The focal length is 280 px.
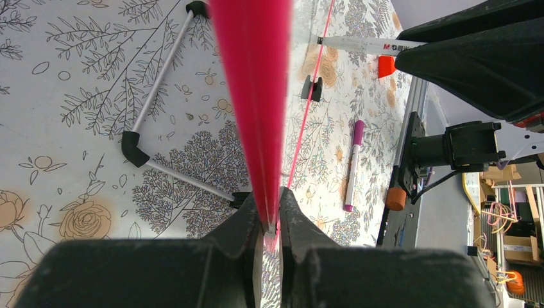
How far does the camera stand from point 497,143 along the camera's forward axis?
1.473 ft

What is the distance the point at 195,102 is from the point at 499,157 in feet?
1.588

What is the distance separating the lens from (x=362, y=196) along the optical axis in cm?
41.4

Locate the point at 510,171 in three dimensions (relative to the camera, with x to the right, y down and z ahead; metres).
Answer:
(2.375, 0.148, 2.728)

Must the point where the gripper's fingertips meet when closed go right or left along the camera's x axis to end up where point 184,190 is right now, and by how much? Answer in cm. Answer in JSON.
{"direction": "left", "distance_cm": 6.8}

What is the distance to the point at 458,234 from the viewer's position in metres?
0.752

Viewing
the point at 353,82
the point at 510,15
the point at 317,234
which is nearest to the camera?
the point at 317,234

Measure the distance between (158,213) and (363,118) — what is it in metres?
0.354

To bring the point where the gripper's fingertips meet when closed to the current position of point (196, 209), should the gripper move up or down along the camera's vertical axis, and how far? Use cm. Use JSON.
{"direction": "down", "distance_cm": 2.4}

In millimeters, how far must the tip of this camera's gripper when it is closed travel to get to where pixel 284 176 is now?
150

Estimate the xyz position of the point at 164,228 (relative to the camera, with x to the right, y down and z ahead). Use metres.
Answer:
(-0.081, 0.053, 0.203)

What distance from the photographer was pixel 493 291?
87.4 centimetres

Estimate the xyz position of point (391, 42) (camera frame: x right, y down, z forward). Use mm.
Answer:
(73, -71, 170)

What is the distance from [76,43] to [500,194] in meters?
4.334

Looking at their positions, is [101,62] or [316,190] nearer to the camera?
[101,62]

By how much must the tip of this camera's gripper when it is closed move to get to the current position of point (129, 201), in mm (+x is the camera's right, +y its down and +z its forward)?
(-97, 12, 39)

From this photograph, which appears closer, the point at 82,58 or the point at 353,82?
the point at 82,58

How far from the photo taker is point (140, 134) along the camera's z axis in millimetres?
199

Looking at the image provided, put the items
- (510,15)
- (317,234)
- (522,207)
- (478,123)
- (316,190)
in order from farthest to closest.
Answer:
(522,207) → (478,123) → (316,190) → (510,15) → (317,234)

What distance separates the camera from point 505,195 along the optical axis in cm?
330.7

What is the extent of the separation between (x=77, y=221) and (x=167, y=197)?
5.7 centimetres

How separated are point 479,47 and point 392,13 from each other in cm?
55.9

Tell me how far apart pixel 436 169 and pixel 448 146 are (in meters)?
0.205

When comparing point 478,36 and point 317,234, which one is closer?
point 317,234

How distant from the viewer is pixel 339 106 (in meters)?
0.401

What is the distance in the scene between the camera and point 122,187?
18.6 centimetres

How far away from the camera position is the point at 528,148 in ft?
1.388
